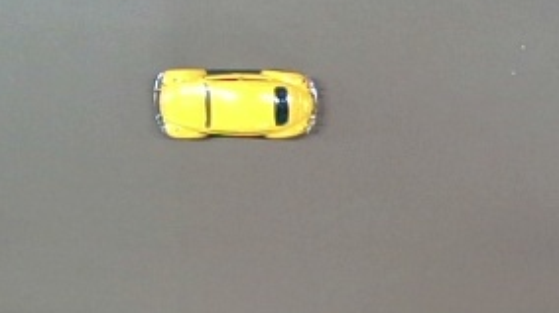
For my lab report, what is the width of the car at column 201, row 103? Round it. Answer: 4 cm
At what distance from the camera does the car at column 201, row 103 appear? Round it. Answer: 51 cm
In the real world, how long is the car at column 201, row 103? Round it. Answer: 11 cm
